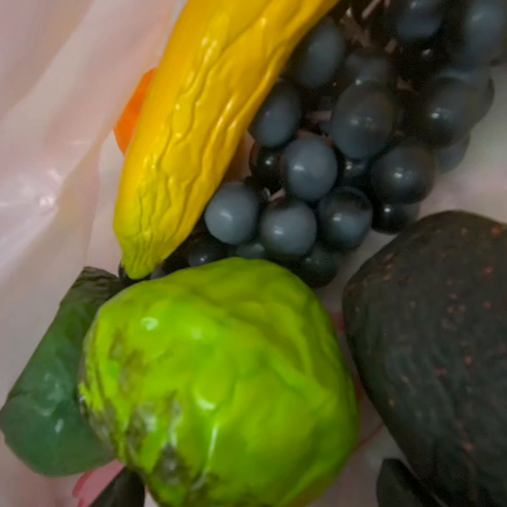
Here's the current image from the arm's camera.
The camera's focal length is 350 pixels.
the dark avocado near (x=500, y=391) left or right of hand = Right
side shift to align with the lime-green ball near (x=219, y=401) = Left: 0.4 in
